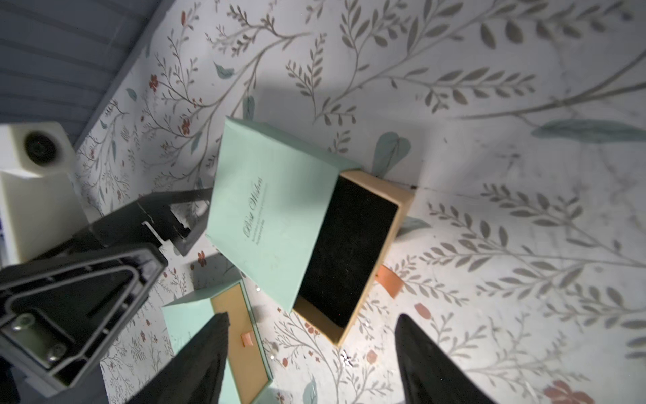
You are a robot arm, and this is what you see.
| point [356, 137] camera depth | 14.1 centimetres |
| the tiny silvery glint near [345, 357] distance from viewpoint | 16.4 centimetres |
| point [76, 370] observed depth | 11.3 centimetres |
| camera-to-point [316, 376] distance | 18.1 centimetres |
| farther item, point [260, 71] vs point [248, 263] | Point [260, 71] |
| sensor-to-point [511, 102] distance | 10.1 centimetres |
